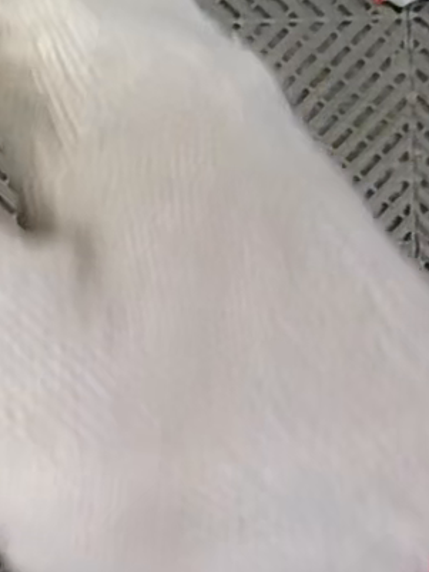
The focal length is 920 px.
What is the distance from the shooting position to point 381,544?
134 mm

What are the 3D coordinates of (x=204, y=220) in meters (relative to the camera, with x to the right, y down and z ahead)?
(-0.001, -0.009, 0.125)

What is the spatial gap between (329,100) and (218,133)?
1.634 ft

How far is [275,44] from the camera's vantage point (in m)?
0.606

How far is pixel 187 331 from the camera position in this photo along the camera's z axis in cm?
11.8

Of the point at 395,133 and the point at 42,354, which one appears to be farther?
the point at 395,133

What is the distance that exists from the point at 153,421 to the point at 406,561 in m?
0.046

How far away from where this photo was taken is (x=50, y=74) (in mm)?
131

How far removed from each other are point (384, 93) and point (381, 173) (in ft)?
0.175

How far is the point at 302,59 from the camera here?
1.997 feet

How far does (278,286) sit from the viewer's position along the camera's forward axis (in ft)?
0.413

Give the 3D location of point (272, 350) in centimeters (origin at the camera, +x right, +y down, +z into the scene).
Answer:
(0.7, 0.8, 12.3)

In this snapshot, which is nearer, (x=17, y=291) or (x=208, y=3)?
(x=17, y=291)

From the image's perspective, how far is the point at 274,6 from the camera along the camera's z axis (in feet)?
1.975

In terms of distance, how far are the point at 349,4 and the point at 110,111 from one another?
0.508 metres

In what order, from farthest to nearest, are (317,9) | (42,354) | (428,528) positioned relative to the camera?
1. (317,9)
2. (428,528)
3. (42,354)

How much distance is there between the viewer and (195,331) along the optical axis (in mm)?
119

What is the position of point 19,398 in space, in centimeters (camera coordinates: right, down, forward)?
(-2.3, 1.3, 11.1)

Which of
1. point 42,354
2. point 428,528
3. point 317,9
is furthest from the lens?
point 317,9

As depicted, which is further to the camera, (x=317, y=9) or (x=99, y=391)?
(x=317, y=9)

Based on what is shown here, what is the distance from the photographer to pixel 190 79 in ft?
0.434
